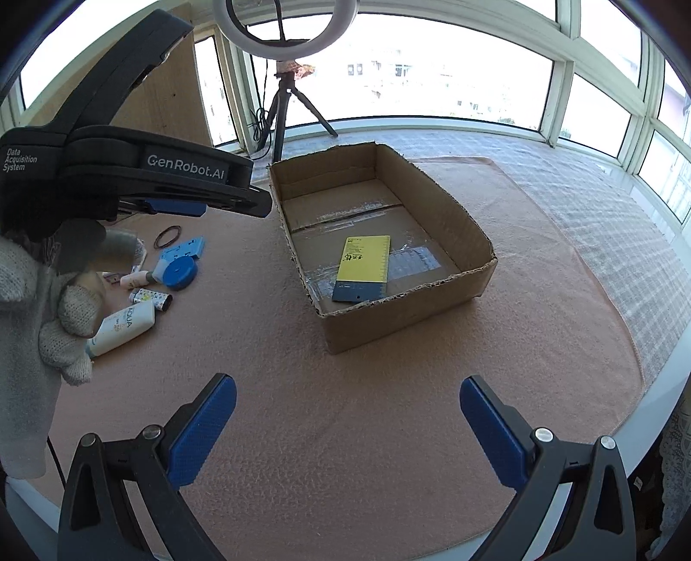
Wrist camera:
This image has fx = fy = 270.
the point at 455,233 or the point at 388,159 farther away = point at 388,159
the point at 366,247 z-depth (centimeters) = 29
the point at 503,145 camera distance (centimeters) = 52
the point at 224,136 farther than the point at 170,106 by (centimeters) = 20
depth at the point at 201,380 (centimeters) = 22
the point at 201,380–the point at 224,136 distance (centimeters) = 57
